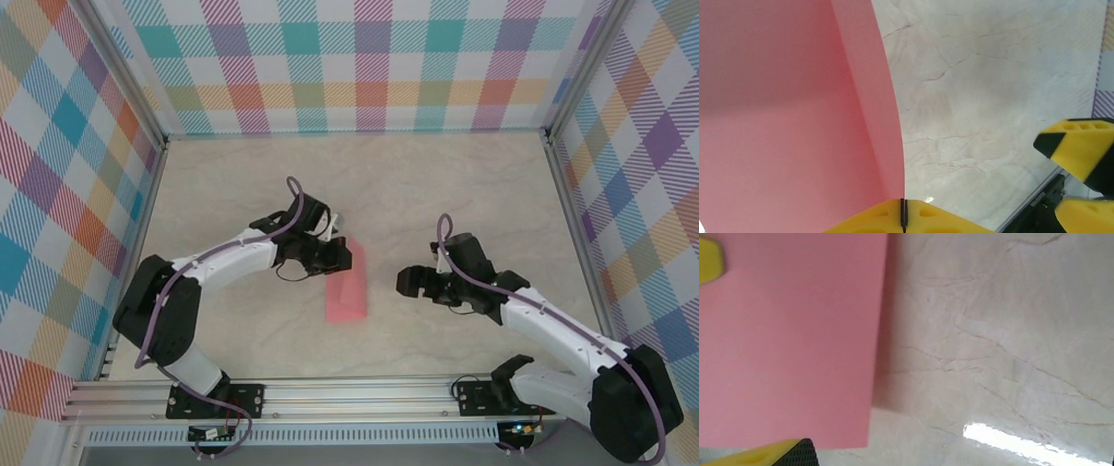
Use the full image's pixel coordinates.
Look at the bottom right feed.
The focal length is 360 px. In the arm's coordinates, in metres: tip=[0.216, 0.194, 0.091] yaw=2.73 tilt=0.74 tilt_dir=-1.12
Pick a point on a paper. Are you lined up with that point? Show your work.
Paper: at (783, 272)
Where the gripper would land if lowered straight down: (1069, 395)
Offset right in the picture ≈ -0.117 m
Offset up in the picture ≈ 0.058 m
Picture right, in the arm's axes = (cos(yaw), sin(yaw)) = (cos(2.73), sin(2.73)) = (-0.916, 0.400)
Picture up, in the arm's axes = (-sin(yaw), cos(yaw)) = (-0.400, -0.916)
Move = offset right × picture right + offset up × picture up = -0.117 × (-0.916, 0.400) + 0.058 × (-0.400, -0.916) = (0.084, -0.100) m
Target = tip + move = (0.216, 0.194) + (0.084, -0.100) = (0.300, 0.094) m
Length of the move = √(0.084² + (-0.100)²) = 0.131 m
Lined up (within 0.02 m)? 0.131 ≥ 0.02, so no
